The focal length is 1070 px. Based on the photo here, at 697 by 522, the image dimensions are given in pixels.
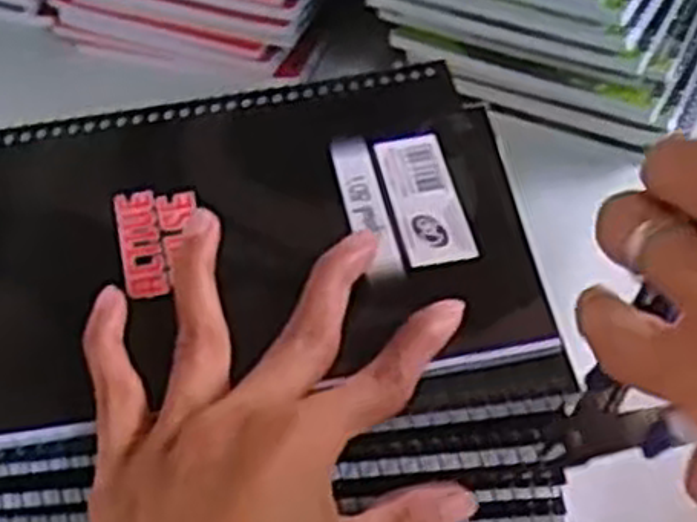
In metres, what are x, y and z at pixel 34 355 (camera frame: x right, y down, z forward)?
(-0.105, 0.032, 0.355)

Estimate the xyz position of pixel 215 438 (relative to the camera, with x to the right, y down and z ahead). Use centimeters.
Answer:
(-3.7, 4.9, 29.4)

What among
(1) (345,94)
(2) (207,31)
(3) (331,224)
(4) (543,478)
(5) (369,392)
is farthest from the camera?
(2) (207,31)

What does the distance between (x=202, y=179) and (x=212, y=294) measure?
2.84 inches

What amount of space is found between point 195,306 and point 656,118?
0.991ft

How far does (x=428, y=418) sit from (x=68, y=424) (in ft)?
0.37

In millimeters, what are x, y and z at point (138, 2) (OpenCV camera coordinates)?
(-128, -158, 646)

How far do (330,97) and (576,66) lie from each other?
170 millimetres

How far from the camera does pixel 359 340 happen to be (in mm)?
362

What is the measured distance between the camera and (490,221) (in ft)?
1.26

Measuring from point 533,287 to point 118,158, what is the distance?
0.542 ft

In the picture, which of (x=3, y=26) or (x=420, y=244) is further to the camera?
(x=3, y=26)

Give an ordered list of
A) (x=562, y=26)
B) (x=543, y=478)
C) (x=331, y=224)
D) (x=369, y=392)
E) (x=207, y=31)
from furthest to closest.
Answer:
(x=207, y=31)
(x=562, y=26)
(x=331, y=224)
(x=543, y=478)
(x=369, y=392)

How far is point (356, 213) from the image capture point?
39.2cm

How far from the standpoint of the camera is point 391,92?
43.2 centimetres

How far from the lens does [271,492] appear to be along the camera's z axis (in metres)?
0.28

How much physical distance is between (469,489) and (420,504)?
0.076 ft

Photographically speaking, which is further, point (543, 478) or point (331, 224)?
point (331, 224)

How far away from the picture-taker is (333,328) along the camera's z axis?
1.105 ft

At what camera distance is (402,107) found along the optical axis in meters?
0.42

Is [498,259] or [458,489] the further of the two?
[498,259]

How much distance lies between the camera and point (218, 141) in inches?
16.28

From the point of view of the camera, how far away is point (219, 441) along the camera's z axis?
11.53 inches
